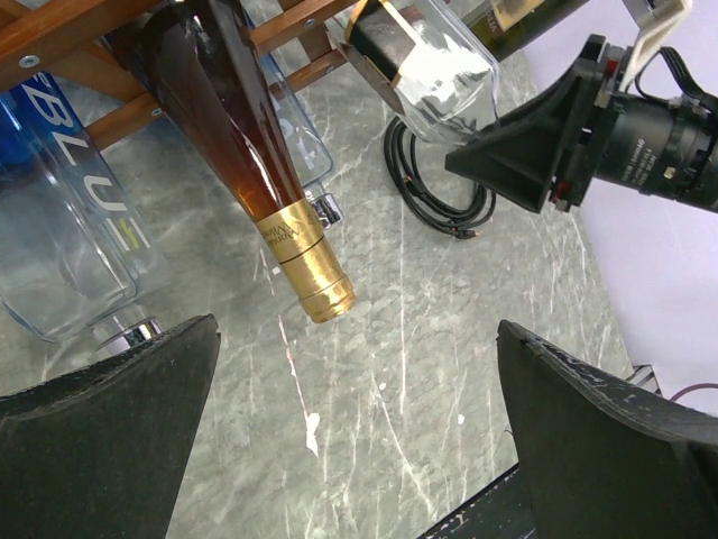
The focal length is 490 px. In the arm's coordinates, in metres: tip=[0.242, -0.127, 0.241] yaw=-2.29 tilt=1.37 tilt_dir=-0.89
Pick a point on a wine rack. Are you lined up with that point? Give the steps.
Wine rack: at (25, 39)
Where the gripper would land if lowered straight down: (146, 409)
Error right in the image ≈ -0.107 m
Error up in the image ≈ 0.101 m
Image right, in the arm's axes = (cos(yaw), sin(yaw)) = (cos(-2.29), sin(-2.29)) = (-0.659, -0.752)
Image up, in the arm's axes = (-sin(yaw), cos(yaw)) = (0.752, -0.659)
Move = error right · image right + error up · image up = -0.107 · (-0.659, -0.752) + 0.101 · (0.752, -0.659) = (0.146, 0.014) m
Target = tip + move = (0.242, -0.127) + (0.146, 0.014) = (0.388, -0.113) m
Distance to move = √(0.146² + 0.014²) = 0.147 m
Lined up (within 0.02 m)? 0.147 ≥ 0.02, so no
